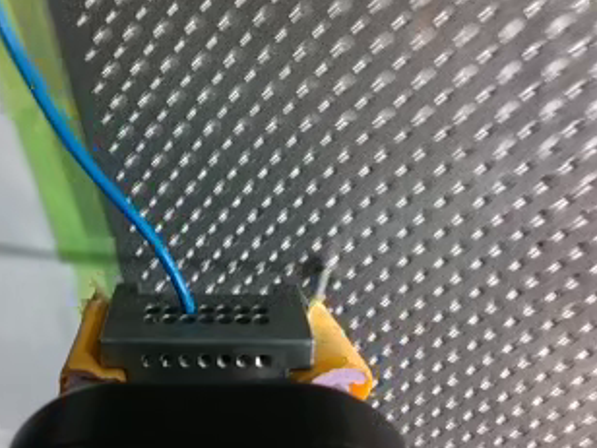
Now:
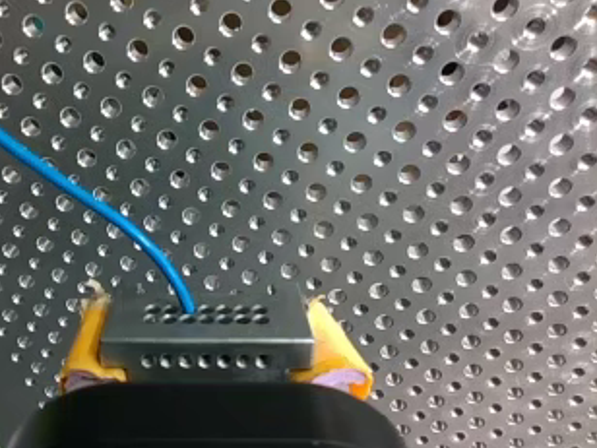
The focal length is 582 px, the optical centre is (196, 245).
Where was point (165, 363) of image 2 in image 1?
moved
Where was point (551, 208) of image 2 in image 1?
out of view
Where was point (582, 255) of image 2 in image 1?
out of view
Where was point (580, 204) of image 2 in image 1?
out of view
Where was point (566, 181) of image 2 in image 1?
out of view
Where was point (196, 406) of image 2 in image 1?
on the gripper
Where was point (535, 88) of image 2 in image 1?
out of view
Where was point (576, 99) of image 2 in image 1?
out of view
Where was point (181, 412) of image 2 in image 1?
on the gripper
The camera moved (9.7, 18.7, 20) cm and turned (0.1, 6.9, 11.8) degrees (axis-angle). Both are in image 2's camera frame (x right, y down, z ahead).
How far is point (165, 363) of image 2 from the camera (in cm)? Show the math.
In image 1: it moved, so can't triangulate
Depth by eye: about 11.7 cm
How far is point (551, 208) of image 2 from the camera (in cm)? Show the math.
In image 1: out of view, so can't triangulate
Depth by eye: about 25.7 cm
